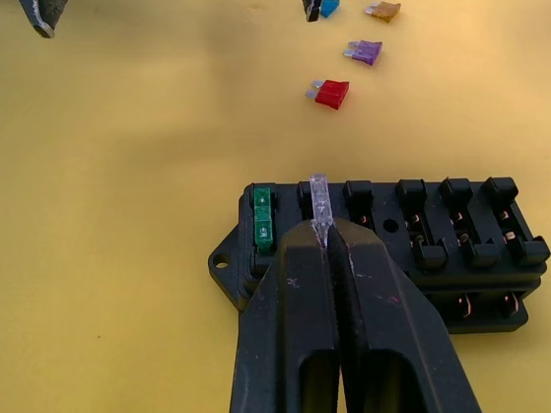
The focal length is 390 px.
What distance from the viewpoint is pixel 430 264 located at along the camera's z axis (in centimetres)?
11.7

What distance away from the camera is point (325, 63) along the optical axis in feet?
0.711

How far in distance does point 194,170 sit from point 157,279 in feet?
0.170

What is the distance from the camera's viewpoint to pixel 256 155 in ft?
0.576

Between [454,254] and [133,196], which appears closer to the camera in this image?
[454,254]

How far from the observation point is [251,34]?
23.1 centimetres

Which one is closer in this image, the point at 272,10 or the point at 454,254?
the point at 454,254

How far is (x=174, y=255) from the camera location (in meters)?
0.146

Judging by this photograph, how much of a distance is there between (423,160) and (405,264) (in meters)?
0.074

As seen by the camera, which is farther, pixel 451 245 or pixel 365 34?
pixel 365 34

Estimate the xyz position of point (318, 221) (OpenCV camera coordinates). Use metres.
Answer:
(0.011, 0.004, 0.102)

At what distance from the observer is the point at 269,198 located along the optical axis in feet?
0.413

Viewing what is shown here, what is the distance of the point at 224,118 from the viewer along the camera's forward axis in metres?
0.189

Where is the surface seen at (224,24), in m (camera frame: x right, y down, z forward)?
(-0.032, -0.113, 0.237)

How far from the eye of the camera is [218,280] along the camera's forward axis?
0.443 feet

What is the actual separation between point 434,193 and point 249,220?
66 millimetres

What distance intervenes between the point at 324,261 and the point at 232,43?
0.189 m

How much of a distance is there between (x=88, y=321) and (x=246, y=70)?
147mm

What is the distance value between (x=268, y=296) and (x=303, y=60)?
0.589 ft

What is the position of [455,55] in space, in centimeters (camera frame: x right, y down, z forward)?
(10.9, -9.1, 22.4)

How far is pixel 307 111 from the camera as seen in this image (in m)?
0.193

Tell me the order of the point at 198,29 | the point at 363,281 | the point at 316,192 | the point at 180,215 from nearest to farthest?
the point at 363,281
the point at 316,192
the point at 180,215
the point at 198,29

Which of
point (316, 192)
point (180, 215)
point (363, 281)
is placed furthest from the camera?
point (180, 215)
